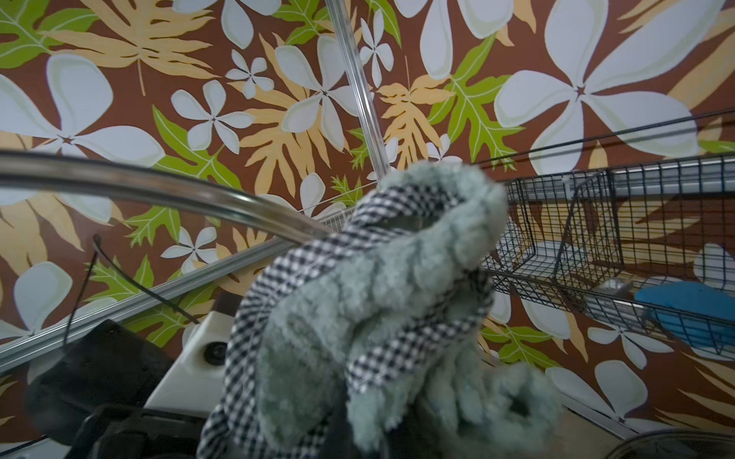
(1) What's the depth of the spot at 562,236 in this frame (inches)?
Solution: 16.3
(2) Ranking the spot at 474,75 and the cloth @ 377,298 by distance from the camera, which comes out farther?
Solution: spot at 474,75
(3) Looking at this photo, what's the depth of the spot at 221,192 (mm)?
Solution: 73
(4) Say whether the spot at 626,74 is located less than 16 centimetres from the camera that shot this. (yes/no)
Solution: no
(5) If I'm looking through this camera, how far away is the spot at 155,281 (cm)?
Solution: 51.1
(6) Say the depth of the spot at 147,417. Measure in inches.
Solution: 6.5
